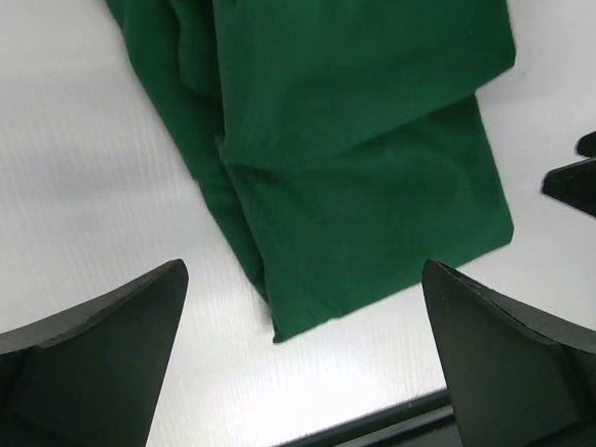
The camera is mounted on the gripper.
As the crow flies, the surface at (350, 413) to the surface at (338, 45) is 27.2 cm.
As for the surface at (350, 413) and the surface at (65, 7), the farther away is the surface at (350, 413).
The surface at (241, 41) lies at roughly 19.8 cm from the camera.
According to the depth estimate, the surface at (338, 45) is 22.9 cm from the camera.
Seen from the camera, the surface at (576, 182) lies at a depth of 19.6 cm.
